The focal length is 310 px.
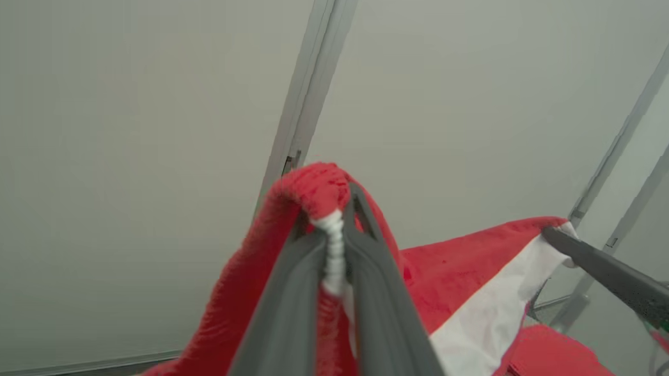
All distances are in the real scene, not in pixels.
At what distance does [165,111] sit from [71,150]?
0.117 metres

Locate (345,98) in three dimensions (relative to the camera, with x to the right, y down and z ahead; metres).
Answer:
(0.019, -0.146, 0.501)

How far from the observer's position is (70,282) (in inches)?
17.79

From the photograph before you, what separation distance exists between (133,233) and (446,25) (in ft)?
1.926

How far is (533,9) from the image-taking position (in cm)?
55.4

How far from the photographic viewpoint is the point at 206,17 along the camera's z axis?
0.365 metres

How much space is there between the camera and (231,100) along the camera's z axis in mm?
425

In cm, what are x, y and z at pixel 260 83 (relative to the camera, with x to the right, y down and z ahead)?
(-10.2, -14.7, 43.2)

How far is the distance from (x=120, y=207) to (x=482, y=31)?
2.117 feet

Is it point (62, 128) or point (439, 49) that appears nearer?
point (62, 128)

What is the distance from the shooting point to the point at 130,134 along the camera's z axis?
1.287 ft

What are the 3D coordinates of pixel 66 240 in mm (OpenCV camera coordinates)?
(-360, 71, 421)

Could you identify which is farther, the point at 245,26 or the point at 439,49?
the point at 439,49

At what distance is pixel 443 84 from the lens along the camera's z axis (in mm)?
558

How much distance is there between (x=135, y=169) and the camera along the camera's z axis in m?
0.414

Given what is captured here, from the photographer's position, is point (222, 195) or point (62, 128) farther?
point (222, 195)

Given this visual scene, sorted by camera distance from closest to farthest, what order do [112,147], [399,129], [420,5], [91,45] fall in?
[91,45] < [112,147] < [420,5] < [399,129]

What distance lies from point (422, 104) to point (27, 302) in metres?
0.688

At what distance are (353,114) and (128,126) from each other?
1.055ft

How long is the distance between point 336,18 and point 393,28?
0.099 meters

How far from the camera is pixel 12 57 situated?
0.308m

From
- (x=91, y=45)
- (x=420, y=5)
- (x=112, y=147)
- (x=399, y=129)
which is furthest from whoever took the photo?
(x=399, y=129)

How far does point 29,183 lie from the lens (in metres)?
0.371
